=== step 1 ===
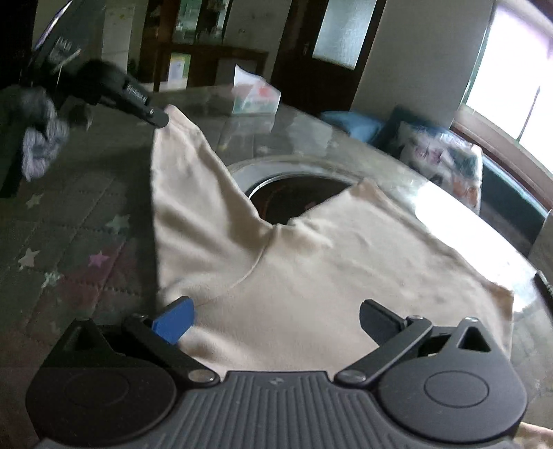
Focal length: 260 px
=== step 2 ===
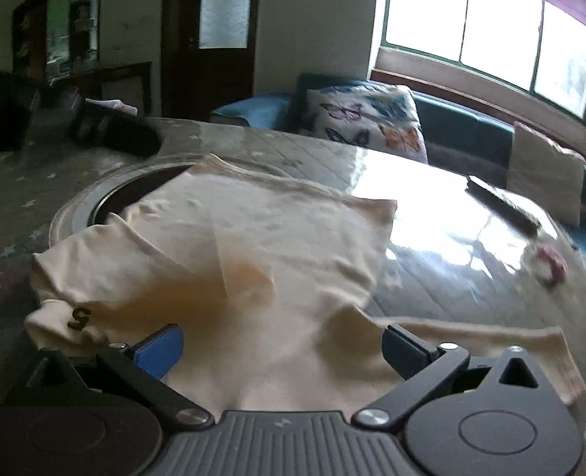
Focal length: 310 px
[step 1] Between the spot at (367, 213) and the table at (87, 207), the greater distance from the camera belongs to the spot at (367, 213).
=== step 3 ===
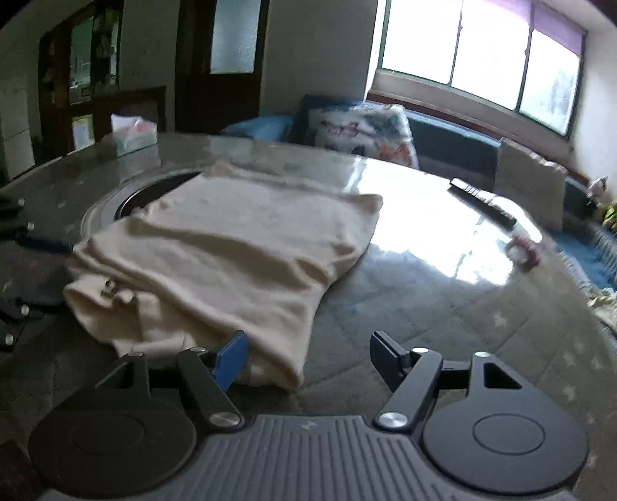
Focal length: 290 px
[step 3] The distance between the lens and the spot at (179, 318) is 18.6 centimetres.
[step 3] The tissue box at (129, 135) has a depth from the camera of 51.1 centimetres.
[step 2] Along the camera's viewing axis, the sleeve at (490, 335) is 23.0 centimetres out.
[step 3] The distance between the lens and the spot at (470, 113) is 192.7 centimetres.
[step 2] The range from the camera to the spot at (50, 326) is 16.4 centimetres.
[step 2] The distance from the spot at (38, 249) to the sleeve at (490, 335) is 48.0 centimetres.
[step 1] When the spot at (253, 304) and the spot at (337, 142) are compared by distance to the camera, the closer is the spot at (253, 304).
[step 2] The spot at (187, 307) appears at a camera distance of 21.4 centimetres.
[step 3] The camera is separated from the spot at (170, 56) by 176.0 centimetres.
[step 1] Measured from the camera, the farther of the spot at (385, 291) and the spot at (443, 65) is the spot at (443, 65).
